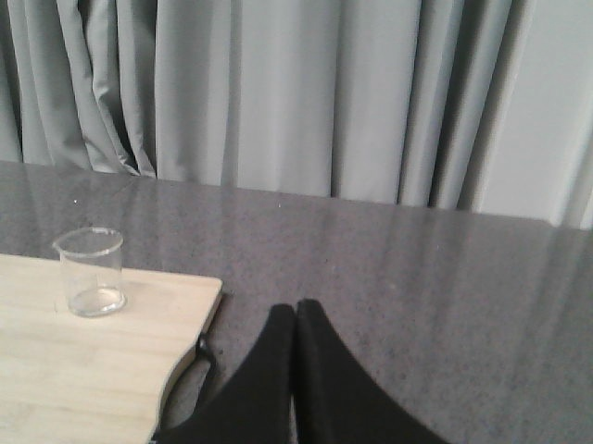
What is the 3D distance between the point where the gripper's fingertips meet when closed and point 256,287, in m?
0.36

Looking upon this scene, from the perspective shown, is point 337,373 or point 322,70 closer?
point 337,373

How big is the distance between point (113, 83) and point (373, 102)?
399 millimetres

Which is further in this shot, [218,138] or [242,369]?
[218,138]

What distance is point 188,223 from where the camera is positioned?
1.992 feet

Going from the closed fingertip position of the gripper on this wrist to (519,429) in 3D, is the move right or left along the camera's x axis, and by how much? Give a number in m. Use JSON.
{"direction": "right", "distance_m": 0.156}

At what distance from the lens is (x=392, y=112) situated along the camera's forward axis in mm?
694

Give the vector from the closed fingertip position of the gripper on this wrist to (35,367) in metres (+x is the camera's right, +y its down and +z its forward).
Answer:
(-0.182, 0.075, 0.197)

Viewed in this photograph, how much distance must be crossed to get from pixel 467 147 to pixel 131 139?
21.03 inches

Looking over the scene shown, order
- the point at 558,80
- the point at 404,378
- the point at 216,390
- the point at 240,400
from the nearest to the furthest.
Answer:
the point at 240,400, the point at 216,390, the point at 404,378, the point at 558,80

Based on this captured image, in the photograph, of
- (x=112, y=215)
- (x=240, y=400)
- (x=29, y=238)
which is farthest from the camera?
(x=112, y=215)

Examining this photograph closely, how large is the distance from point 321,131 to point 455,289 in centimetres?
33.0

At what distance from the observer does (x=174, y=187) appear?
72.9 cm

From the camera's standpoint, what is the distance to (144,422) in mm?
281

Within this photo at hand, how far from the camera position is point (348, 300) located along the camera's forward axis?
1.524ft

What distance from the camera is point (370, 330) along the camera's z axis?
1.380ft

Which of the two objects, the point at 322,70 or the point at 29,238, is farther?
the point at 322,70

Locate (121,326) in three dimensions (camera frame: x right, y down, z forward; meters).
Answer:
(-0.143, 0.092, 0.366)

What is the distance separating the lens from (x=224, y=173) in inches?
30.67

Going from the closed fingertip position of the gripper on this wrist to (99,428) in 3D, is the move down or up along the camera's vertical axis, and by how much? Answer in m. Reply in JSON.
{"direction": "down", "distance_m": 0.098}

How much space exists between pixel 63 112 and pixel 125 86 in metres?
0.12

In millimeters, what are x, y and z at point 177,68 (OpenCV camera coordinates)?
(-186, -219, 694)

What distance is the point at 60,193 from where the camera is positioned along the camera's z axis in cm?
66.0

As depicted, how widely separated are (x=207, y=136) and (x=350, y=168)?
245mm

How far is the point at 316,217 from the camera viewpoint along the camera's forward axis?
66.3 centimetres

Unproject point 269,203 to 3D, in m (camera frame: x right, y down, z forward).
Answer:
(-0.048, -0.014, 0.702)

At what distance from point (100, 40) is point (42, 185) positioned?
0.23 m
